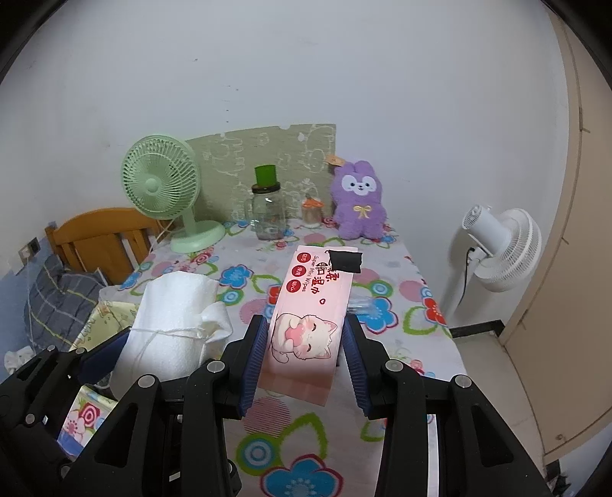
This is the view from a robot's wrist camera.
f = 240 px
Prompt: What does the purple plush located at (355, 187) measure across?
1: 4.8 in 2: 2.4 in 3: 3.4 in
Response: 1

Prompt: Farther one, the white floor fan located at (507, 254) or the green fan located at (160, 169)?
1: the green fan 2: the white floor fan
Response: 2

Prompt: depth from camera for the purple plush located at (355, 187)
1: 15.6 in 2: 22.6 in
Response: 2

